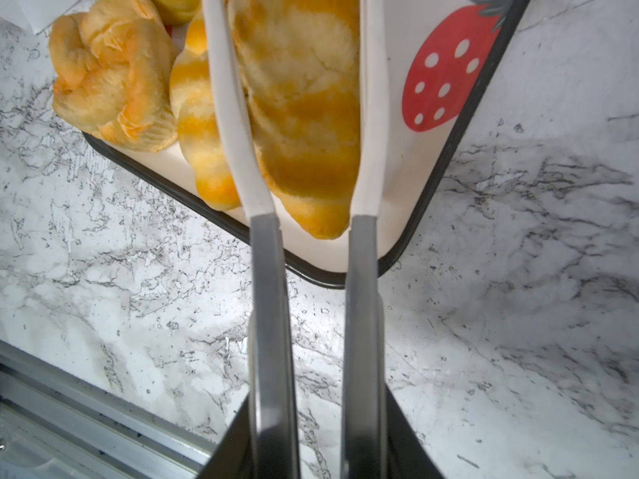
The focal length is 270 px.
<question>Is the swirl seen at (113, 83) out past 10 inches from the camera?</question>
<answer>no</answer>
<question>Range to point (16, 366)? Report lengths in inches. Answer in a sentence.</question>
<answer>That's 10.3 inches.</answer>
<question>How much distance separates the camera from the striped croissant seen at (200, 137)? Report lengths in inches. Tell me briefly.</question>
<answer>5.8 inches.</answer>
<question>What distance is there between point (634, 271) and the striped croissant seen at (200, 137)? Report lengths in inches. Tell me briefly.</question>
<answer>About 9.1 inches apart.</answer>
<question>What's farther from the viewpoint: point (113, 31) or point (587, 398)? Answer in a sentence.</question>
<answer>It's point (113, 31).</answer>
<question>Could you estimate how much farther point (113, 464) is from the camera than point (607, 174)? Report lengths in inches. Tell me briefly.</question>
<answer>Just about 4.0 inches.</answer>
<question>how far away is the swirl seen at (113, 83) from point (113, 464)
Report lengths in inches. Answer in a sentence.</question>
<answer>It's about 10.9 inches.</answer>
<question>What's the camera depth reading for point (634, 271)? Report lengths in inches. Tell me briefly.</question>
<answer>Looks like 5.1 inches.</answer>
